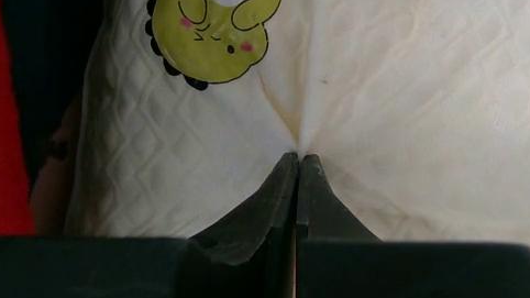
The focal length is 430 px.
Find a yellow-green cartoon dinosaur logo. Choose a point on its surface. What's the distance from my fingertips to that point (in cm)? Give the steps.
Where the fingertips would meet: pixel (300, 164), depth ≈ 14.9 cm
Yellow-green cartoon dinosaur logo: pixel (214, 2), depth ≈ 14.8 cm
Ahead = object depth - fingertip depth = 14.8 - 14.9 = -0.1 cm
Right of the fingertips ≈ -2.9 cm
Down from the fingertips ≈ -5.6 cm
Total distance = sqrt(ahead^2 + right^2 + down^2) = sqrt((-0.1)^2 + (-2.9)^2 + (-5.6)^2) = 6.3 cm
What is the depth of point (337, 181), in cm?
14.9
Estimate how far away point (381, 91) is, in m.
0.15
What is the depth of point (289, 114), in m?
0.15
